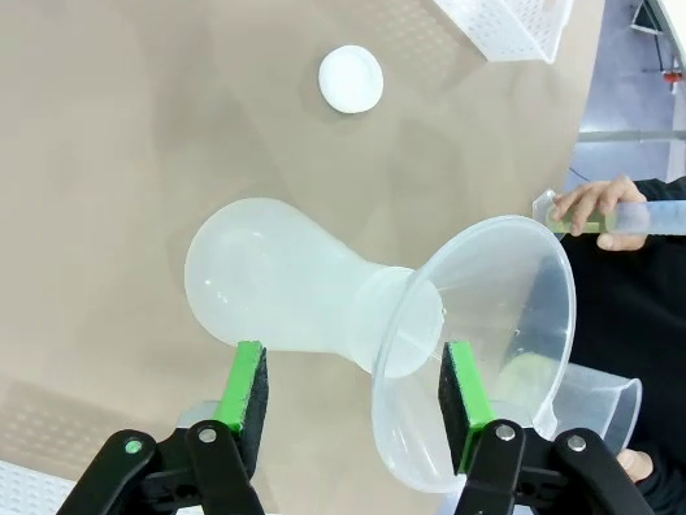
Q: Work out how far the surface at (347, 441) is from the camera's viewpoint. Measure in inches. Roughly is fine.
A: 16 in.
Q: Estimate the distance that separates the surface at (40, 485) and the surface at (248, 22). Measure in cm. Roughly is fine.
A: 35 cm.
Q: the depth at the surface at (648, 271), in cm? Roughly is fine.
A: 52 cm.
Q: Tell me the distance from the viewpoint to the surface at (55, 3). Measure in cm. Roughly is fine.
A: 23 cm.
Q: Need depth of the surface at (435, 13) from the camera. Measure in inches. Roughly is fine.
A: 16 in.
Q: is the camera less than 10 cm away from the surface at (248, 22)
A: No.
